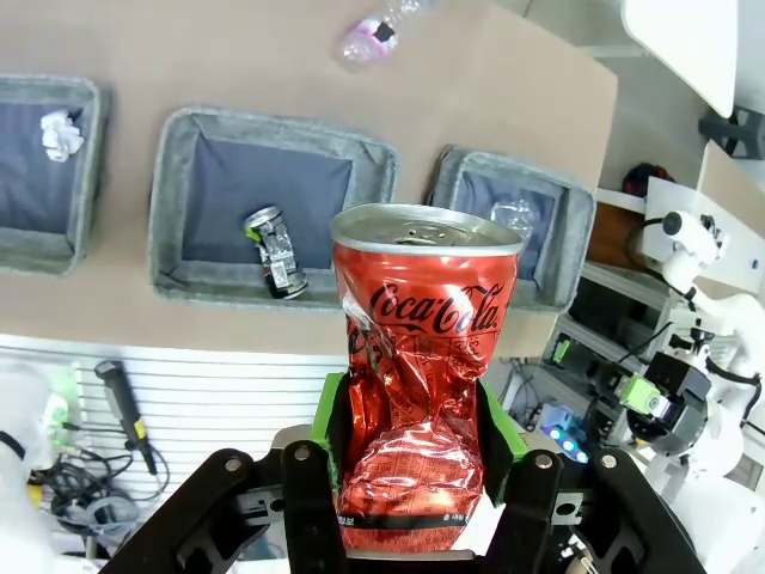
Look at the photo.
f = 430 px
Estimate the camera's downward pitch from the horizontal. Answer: 60°
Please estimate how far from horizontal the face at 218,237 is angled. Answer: 1°
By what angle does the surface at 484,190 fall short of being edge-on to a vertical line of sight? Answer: 89°
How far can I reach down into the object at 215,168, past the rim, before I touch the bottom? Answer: 7.6cm
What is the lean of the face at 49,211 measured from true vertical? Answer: 89°
